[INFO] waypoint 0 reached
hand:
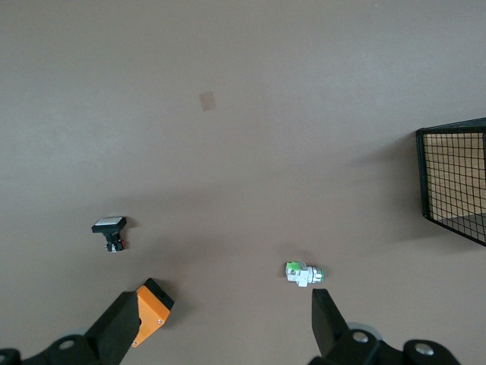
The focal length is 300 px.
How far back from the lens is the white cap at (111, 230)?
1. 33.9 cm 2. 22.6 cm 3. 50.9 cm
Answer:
3
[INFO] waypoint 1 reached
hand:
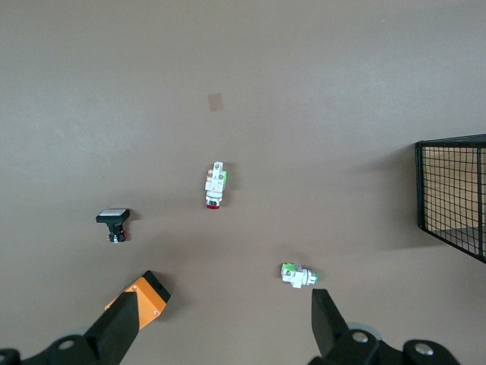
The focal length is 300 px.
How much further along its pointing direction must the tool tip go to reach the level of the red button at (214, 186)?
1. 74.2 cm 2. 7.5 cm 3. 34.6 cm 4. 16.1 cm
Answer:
3
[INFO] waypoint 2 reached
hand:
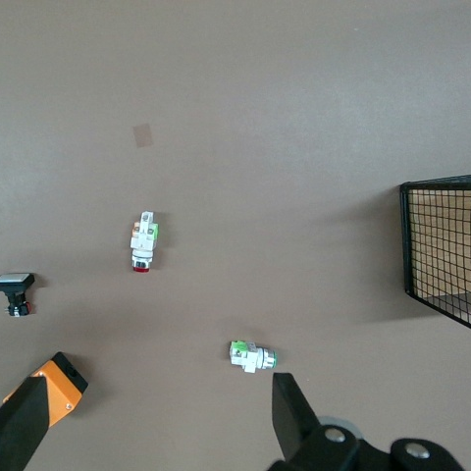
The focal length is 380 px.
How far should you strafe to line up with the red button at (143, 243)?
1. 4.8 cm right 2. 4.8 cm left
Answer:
2
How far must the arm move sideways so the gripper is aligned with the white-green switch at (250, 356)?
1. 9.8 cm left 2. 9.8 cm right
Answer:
2
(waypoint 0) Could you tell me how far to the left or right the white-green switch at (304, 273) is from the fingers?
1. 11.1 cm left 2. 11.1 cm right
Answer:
2
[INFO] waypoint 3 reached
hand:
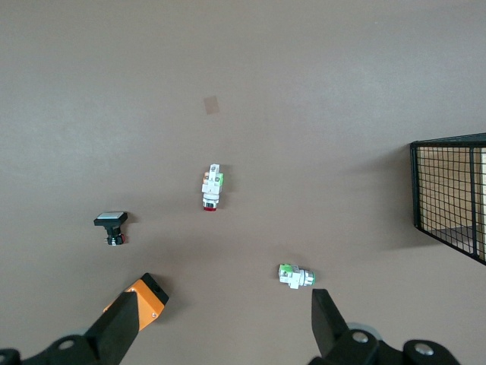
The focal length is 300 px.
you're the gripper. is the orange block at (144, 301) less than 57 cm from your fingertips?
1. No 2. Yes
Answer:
2
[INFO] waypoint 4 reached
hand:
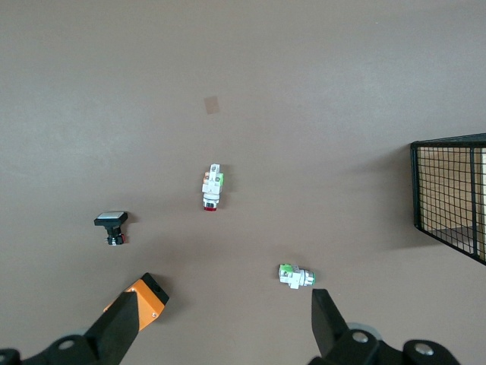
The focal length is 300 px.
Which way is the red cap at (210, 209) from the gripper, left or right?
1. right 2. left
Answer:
2
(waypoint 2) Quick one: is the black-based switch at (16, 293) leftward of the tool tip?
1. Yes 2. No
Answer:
1
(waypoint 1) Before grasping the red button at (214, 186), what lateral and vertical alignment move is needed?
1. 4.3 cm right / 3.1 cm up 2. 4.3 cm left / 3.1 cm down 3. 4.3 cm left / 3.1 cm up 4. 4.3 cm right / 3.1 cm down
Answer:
3
